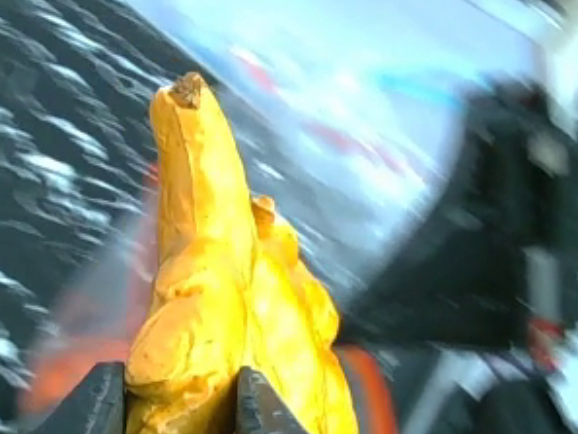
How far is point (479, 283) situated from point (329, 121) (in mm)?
538

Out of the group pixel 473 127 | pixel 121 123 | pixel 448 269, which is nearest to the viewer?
pixel 473 127

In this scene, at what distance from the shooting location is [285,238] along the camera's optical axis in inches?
7.32

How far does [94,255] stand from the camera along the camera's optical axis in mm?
617

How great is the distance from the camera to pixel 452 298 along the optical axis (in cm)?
32.1

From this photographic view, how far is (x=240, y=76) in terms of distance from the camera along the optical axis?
85.6cm

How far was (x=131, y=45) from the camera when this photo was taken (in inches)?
32.01

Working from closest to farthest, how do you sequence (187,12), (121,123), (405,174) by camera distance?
(121,123) → (405,174) → (187,12)

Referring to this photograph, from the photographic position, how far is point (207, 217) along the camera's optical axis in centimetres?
15.5

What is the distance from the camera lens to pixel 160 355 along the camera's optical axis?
130mm

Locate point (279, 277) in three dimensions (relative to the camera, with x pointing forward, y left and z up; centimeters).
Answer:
(17.1, 0.2, -1.4)

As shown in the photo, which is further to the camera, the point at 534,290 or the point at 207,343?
the point at 534,290

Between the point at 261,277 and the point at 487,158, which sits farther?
the point at 487,158

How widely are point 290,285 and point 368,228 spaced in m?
0.618

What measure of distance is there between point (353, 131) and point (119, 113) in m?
0.249

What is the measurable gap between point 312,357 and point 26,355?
1.365 feet

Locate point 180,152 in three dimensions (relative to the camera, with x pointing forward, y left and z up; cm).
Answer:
(16.0, 2.3, 1.3)

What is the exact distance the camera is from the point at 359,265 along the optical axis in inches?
29.71

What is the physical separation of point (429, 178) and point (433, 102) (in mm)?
94

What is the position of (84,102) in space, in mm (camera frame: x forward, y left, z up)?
(725, 197, 110)

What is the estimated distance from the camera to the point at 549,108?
0.957ft

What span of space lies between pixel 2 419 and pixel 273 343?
1.300 feet
